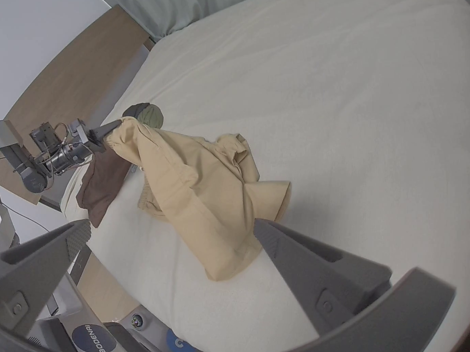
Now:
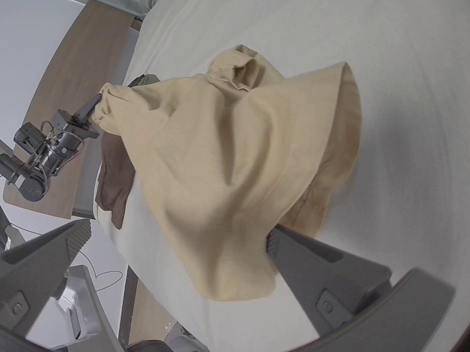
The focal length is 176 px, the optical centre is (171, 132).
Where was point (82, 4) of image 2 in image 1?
[108, 5]
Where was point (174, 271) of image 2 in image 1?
[150, 267]
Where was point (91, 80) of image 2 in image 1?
[93, 83]
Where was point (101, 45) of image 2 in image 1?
[112, 52]
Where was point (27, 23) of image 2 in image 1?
[51, 3]
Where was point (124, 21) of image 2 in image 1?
[140, 37]
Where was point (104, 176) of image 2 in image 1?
[90, 178]
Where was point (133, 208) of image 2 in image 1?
[116, 213]
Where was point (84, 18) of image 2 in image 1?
[105, 20]
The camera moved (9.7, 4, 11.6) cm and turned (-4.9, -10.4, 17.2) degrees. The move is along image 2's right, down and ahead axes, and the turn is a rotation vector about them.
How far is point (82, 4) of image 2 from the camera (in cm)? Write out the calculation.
Match in image 1: (108, 5)
Lens distortion: too large to triangulate
Depth by eye ≈ 112.8 cm
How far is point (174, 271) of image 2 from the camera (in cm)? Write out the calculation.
Match in image 1: (150, 267)
Lens distortion: too large to triangulate
Depth by eye ≈ 23.9 cm
